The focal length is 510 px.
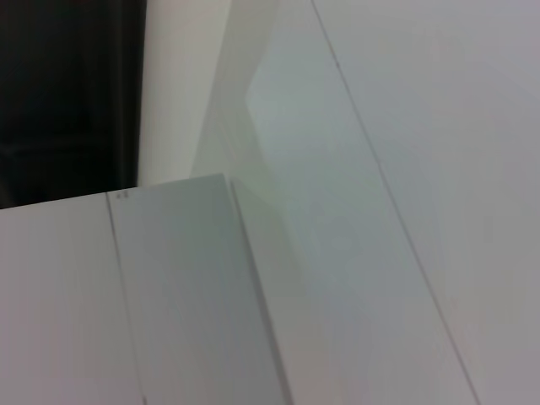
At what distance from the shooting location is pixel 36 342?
1231 millimetres

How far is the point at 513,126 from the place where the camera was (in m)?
0.526

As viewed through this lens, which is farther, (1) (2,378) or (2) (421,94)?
(1) (2,378)

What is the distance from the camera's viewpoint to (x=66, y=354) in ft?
4.032

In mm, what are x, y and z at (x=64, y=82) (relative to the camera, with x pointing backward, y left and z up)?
(-3226, 1321, 767)

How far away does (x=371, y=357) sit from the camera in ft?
2.773

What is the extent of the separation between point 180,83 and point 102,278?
0.736 metres

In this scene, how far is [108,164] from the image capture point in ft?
11.964

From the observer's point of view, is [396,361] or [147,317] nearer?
[396,361]

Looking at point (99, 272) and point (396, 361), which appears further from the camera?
point (99, 272)

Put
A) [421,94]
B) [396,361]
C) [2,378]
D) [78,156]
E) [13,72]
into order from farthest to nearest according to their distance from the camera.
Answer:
[78,156] > [13,72] > [2,378] > [396,361] > [421,94]

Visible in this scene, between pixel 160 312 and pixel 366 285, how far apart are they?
2.177 ft

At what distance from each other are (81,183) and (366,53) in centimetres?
322.6

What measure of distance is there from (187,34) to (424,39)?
43.38 inches

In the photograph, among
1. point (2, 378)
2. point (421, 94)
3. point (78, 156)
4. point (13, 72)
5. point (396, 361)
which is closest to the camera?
point (421, 94)

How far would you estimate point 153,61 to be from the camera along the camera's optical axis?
6.766 ft

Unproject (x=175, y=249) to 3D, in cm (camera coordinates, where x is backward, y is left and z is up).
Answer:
(-138.6, 27.3, -12.1)

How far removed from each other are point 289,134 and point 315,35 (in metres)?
0.214

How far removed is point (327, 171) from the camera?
89.6 cm

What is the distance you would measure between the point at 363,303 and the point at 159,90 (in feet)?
4.840

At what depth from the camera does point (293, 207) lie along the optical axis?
104.5 cm

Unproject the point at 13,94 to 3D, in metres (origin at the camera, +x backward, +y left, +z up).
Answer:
(-3.135, 1.595, 0.673)

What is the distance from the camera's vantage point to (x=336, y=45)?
0.809 m
